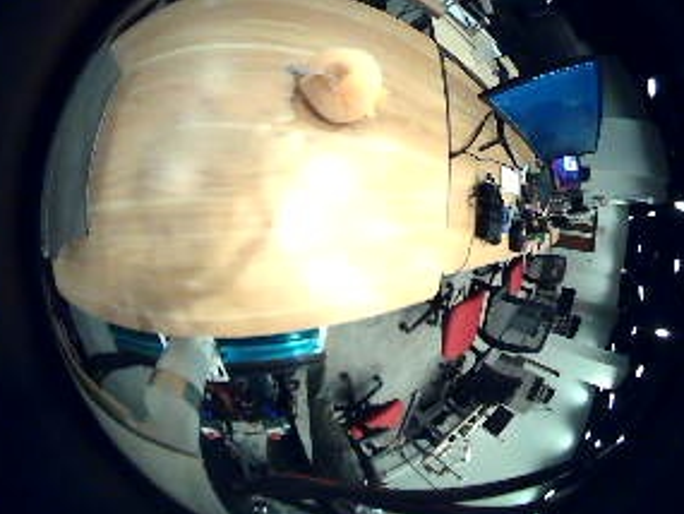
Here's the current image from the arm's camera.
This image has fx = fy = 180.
The photo places the light wooden table at pixel (253, 200) at a depth of 0.233 meters.
The photo places the round tan plush toy at pixel (337, 85) at a depth of 0.149 meters.
The photo places the spot at (310, 68) at a depth of 0.131 meters.
